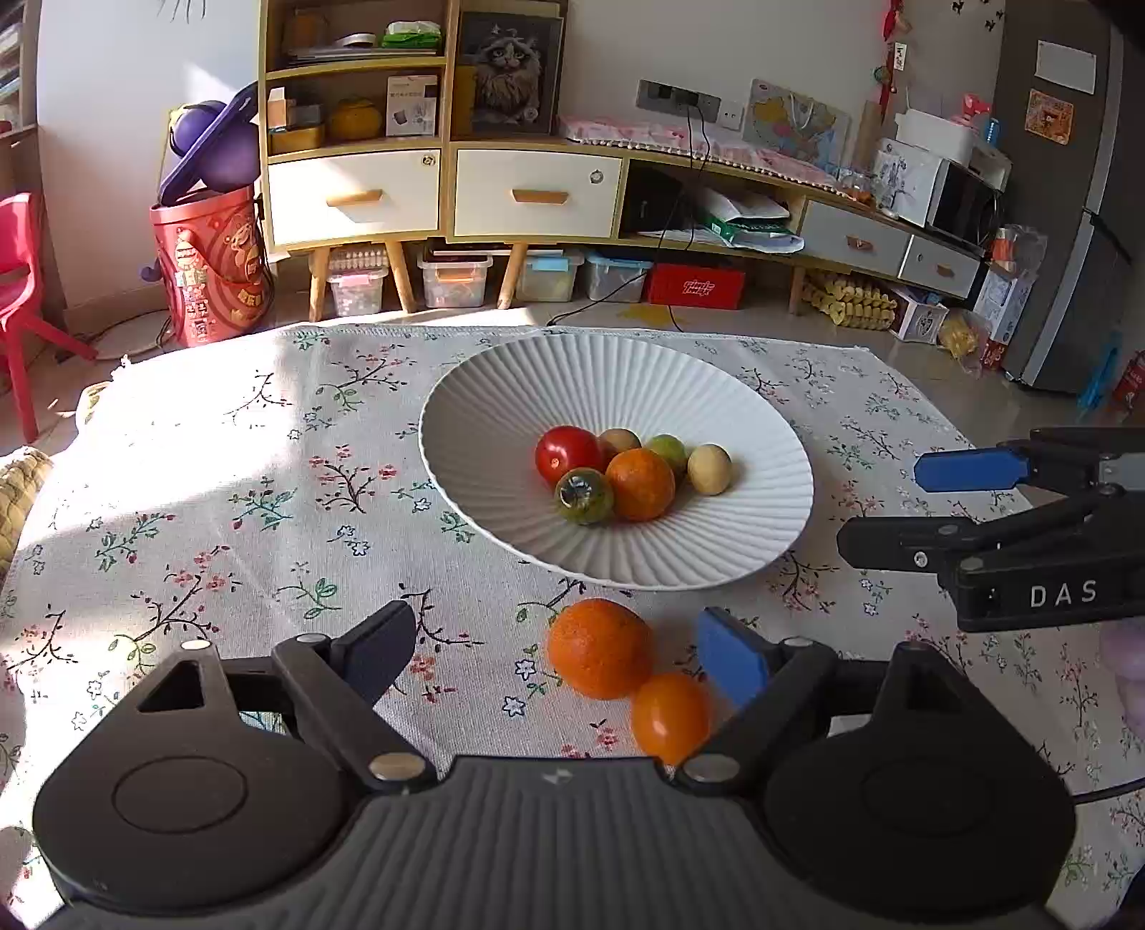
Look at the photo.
In image terms, the vertical direction the orange @ (598, 644) must move to reach the white ribbed bowl @ (486, 415) is up.
In the photo, the red tomato @ (566, 447) appears, relative to the floral cloth @ (244, 495), more to the right.
Since the white ribbed bowl @ (486, 415) won't move, the floral cloth @ (244, 495) must go to the right in the image to meet it.
camera-frame move from the green fruit @ (582, 495) to the orange @ (598, 644): 0 in to the right, 2 in down and 2 in back
versus the orange @ (598, 644), the white ribbed bowl @ (486, 415) in camera depth: farther
